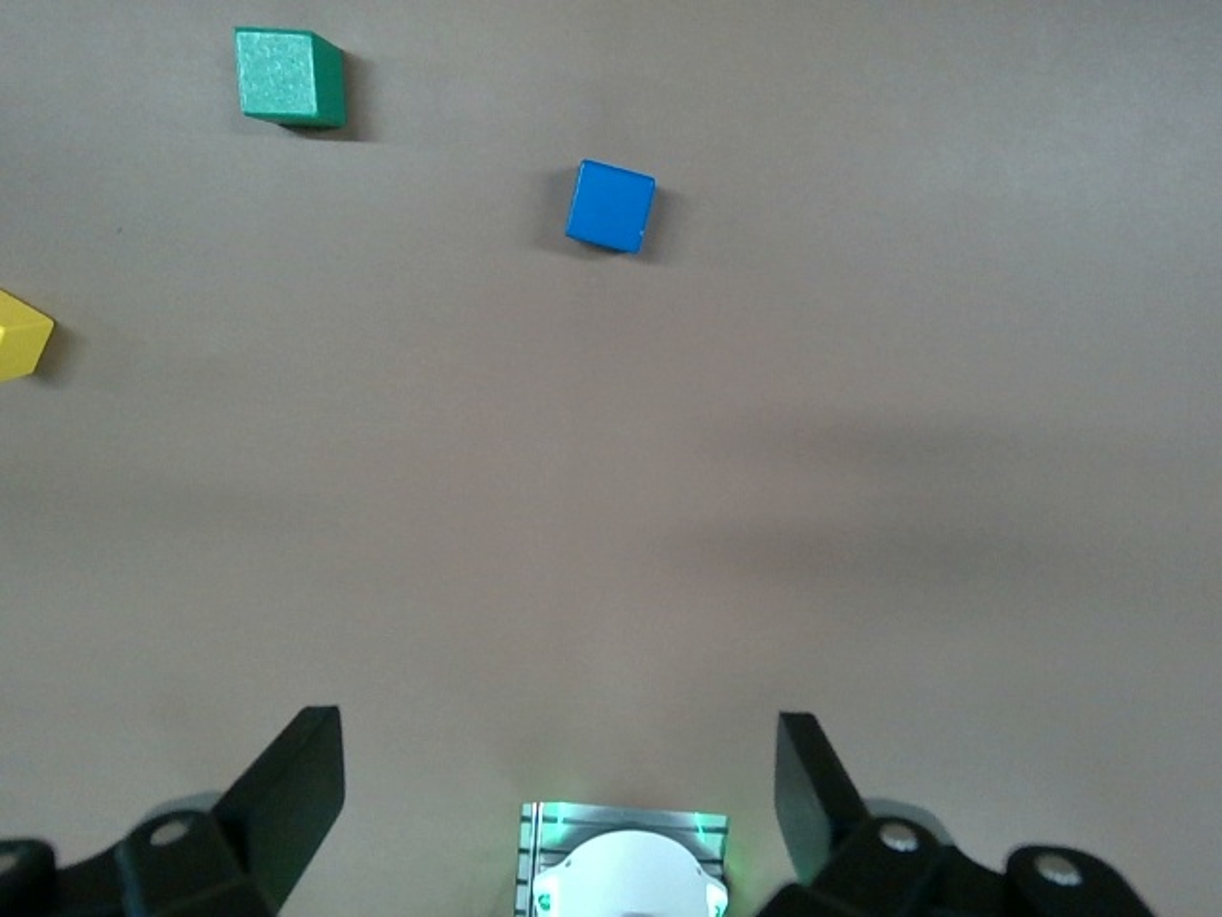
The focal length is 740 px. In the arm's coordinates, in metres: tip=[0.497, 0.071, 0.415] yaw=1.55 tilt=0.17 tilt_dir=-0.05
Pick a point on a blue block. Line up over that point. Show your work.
Blue block: pixel (613, 199)
Where the gripper would land: (598, 385)
Gap right in the image ≈ 0.012 m
Gap up in the image ≈ 0.132 m
Image right, in the arm's axes = (cos(yaw), sin(yaw)) = (cos(1.55), sin(1.55)) = (0.021, 1.000)
Image up, in the arm's axes = (-sin(yaw), cos(yaw)) = (-1.000, 0.021)
Move = gap right * image right + gap up * image up = 0.012 * (0.021, 1.000) + 0.132 * (-1.000, 0.021) = (-0.132, 0.015) m
Target = tip + move = (0.497, 0.071) + (-0.132, 0.015) = (0.365, 0.086) m
Distance to move = sqrt((-0.132)^2 + 0.015^2) = 0.133 m
Lined up before the move (within 0.02 m)? 0.133 >= 0.02, so no
